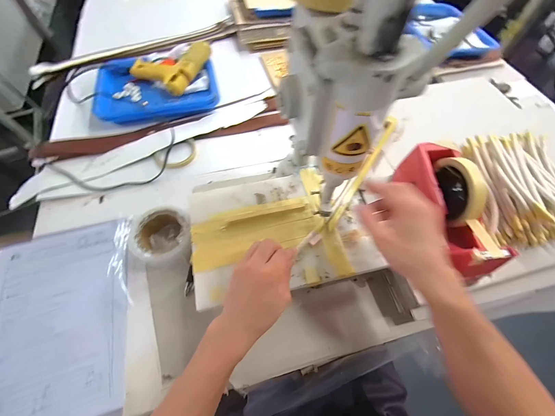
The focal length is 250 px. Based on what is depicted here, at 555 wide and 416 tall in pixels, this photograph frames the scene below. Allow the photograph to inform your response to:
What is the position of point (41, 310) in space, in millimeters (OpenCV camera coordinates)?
(-372, 162, 401)

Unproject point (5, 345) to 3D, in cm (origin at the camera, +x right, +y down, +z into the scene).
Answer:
(-39.8, 20.2, 37.3)

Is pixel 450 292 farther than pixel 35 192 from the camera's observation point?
No

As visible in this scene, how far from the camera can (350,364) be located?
0.46m

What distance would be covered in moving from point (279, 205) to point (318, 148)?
0.591 ft

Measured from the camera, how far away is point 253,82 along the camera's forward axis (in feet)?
2.13

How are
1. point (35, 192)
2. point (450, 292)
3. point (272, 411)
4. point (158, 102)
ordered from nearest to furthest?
point (450, 292) → point (272, 411) → point (35, 192) → point (158, 102)

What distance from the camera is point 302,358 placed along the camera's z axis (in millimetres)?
382

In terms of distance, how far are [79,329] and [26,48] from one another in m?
2.09

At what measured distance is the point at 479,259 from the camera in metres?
0.30

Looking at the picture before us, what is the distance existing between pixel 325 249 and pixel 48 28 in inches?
89.42

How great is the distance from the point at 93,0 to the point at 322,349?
3.975 feet

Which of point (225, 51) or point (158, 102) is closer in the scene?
point (158, 102)

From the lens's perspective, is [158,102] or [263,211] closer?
[263,211]

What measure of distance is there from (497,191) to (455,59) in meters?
0.51

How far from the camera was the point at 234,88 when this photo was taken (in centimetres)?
64.0

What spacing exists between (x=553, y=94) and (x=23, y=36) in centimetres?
318.5

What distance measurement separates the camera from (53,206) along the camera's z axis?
488 millimetres

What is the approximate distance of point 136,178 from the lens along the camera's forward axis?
0.53 meters

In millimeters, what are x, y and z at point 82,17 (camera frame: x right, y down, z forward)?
(-613, -598, 799)

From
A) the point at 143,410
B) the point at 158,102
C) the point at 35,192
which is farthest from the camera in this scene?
the point at 158,102

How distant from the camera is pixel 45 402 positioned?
34.4 cm

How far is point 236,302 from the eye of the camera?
315 millimetres
